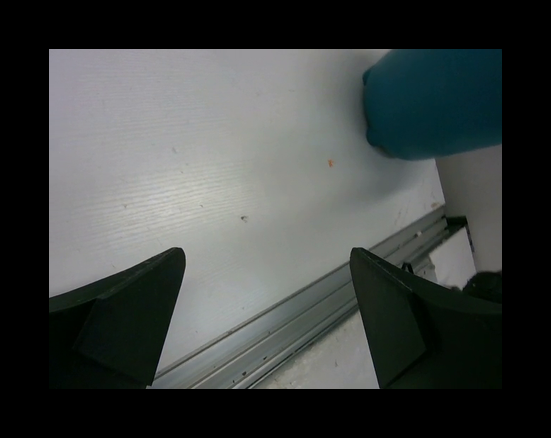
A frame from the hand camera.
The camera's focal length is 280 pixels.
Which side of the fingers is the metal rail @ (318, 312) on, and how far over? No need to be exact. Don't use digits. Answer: right sixty-two millimetres
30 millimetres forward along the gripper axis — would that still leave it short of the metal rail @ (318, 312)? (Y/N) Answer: Y
